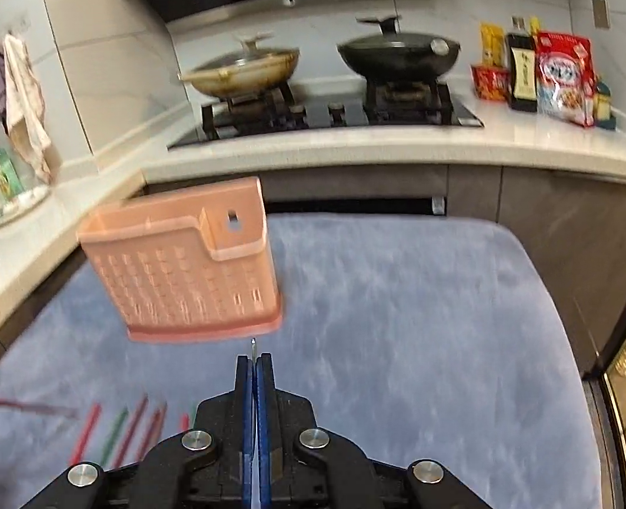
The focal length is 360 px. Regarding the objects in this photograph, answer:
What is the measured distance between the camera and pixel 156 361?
352mm

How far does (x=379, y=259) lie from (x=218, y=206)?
0.713 feet

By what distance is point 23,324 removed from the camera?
44.9 cm

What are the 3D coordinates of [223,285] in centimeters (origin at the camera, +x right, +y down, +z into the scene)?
(-8.5, 2.9, 34.1)

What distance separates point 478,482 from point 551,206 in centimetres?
66.5

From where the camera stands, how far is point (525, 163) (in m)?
0.625

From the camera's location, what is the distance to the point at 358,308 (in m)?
0.394

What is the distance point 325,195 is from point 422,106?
1.157 ft

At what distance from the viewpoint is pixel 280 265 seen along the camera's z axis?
1.554ft

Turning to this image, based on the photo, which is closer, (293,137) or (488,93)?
(293,137)

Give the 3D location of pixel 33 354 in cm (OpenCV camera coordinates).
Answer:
(-36.3, 12.9, 36.3)

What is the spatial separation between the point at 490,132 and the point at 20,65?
1119 mm

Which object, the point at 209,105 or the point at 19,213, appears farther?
the point at 209,105

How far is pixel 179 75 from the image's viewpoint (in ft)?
3.836

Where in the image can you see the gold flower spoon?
(253, 346)

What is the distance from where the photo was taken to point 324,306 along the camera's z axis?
403mm

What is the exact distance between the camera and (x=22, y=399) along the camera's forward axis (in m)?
0.300

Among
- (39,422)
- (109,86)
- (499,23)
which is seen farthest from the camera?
(499,23)
